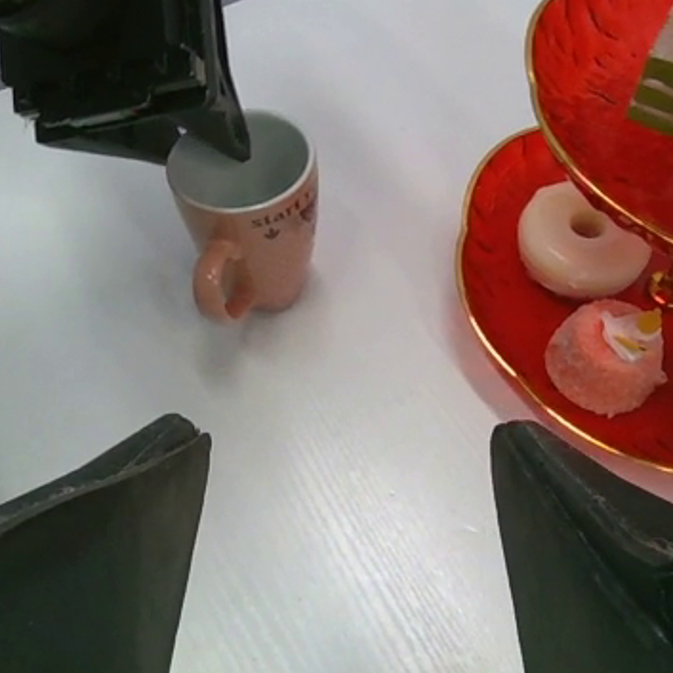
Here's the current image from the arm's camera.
From the hand's current position, the pale doughnut seen at column 578, row 254 is to the right.
From the hand's current position, the pink cup seen at column 246, row 210 is to the left.
Measured along the approach axis, the fingertips are short of the pink cup seen at column 246, row 210 by 0.17 meters.
